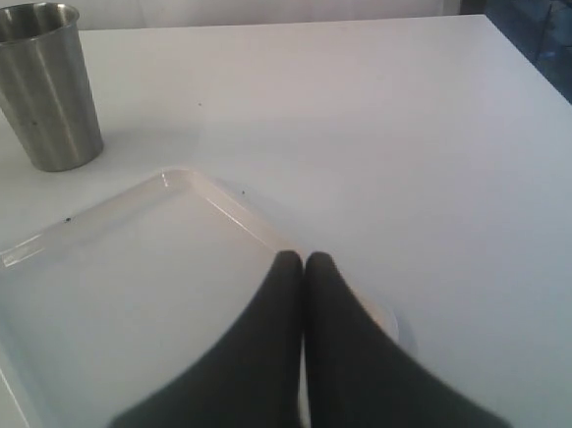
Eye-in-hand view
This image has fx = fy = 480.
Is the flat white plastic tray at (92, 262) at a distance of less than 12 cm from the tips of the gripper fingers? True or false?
False
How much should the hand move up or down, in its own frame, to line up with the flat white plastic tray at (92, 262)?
Down 10.6 cm
